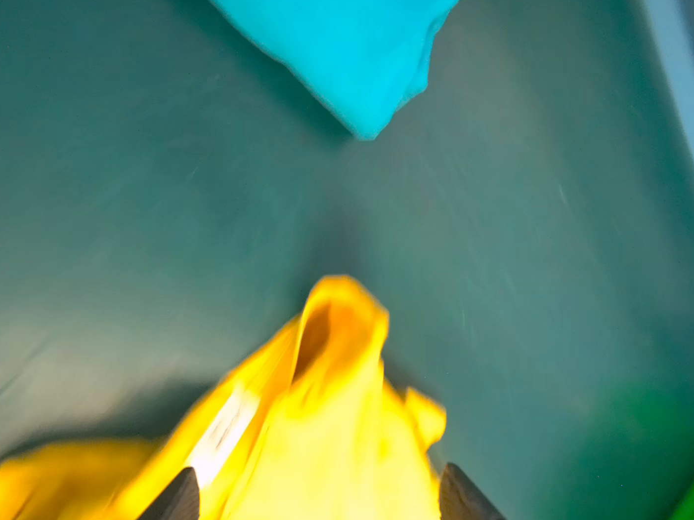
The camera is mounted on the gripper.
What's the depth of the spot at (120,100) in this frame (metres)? 0.145 metres
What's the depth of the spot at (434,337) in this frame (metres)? 0.234 metres
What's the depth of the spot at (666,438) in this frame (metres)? 0.384 metres
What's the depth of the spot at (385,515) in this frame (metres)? 0.192 metres
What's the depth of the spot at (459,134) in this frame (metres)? 0.218 metres
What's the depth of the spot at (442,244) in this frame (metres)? 0.226 metres
